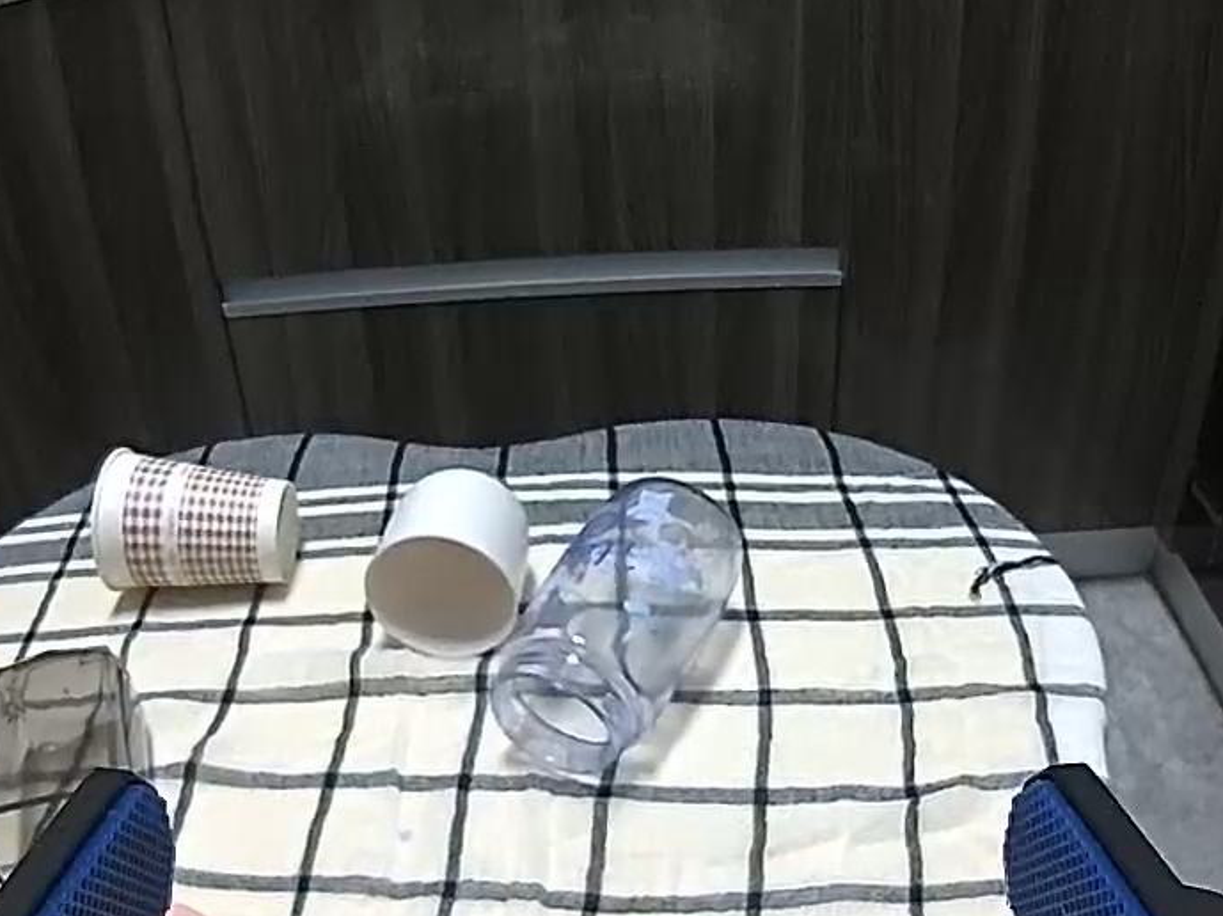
Q: If the image is given a quarter turn counterclockwise, would the white cup located at <448, 567> end up below or above the patterned paper cup located at <162, 526>?
Options: below | above
A: above
Q: For an observer opposite the camera and looking at it, does the white cup located at <448, 567> appear to the left of the patterned paper cup located at <162, 526>?
Options: yes | no
A: yes
